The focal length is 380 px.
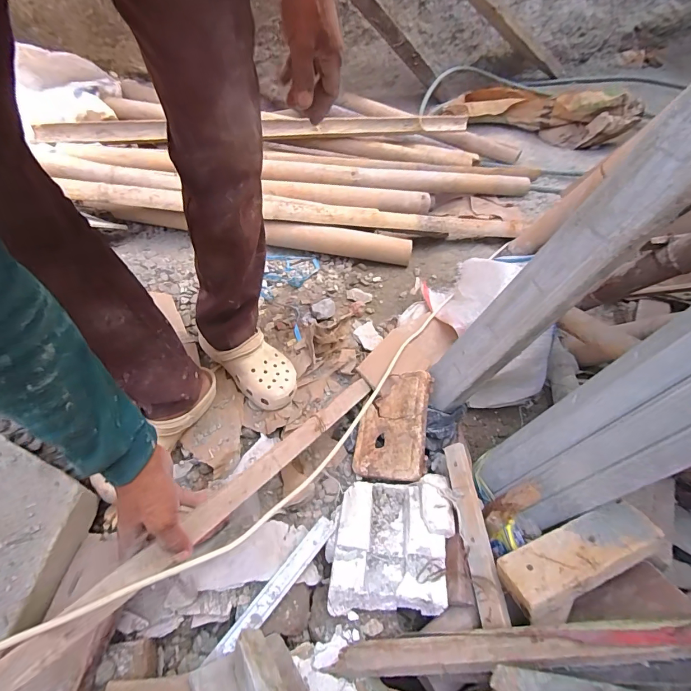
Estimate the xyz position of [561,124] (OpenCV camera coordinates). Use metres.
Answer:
(0.881, -0.902, 1.560)

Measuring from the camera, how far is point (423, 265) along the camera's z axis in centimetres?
103.3

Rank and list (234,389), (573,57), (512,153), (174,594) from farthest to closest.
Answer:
(573,57) → (512,153) → (234,389) → (174,594)

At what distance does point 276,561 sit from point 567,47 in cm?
257.4

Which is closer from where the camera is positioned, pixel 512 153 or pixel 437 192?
pixel 437 192

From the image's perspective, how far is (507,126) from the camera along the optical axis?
5.094 feet

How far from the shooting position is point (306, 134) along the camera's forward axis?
4.088 ft

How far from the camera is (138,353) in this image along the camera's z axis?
0.56 meters

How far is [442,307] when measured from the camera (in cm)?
88.1

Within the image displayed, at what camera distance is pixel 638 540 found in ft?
1.48

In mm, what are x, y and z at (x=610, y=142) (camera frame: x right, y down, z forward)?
(1061, -814, 1533)

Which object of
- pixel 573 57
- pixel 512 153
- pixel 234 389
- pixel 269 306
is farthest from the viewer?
pixel 573 57

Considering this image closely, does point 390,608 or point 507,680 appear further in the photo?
point 390,608

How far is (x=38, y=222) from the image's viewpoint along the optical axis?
1.377 ft

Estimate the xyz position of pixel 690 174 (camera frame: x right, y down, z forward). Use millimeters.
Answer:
(331, -164, 367)

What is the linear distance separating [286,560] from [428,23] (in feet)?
6.67

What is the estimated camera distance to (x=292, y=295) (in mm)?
938

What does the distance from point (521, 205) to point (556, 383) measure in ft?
2.31

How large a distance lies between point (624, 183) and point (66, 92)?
143.1 centimetres

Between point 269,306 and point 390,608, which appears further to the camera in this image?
point 269,306

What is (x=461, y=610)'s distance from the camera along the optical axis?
1.593 ft

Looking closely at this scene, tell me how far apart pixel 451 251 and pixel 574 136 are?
99.1cm

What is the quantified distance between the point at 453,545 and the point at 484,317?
32.9 centimetres
